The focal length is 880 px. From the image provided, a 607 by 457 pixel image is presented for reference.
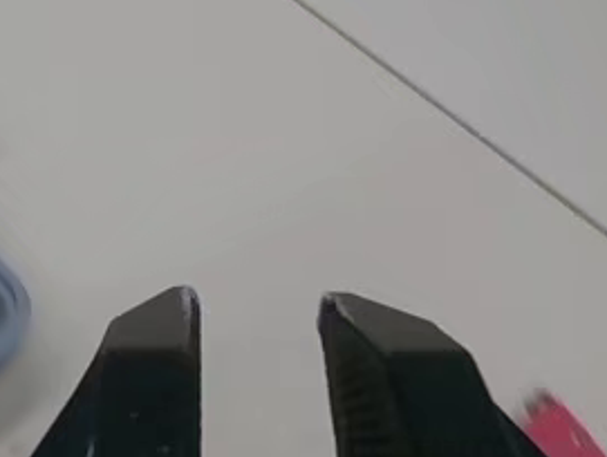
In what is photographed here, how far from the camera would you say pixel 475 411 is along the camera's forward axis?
7.3 cm

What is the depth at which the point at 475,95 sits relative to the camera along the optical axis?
361 mm

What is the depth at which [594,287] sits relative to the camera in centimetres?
31.7

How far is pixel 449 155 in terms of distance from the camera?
33.4 centimetres

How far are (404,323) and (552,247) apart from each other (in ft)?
0.809

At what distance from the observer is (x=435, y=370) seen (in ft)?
0.252

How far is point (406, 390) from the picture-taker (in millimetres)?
74

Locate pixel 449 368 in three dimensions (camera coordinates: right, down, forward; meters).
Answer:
(0.012, 0.012, 0.077)

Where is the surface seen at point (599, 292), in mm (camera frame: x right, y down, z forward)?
(101, 23, 316)

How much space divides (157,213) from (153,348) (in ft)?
0.661

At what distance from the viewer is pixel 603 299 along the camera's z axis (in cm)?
31.4

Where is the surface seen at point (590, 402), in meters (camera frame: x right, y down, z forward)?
(0.089, 0.055, 0.285)

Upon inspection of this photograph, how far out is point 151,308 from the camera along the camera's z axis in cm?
8.8

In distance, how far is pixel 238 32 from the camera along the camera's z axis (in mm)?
342
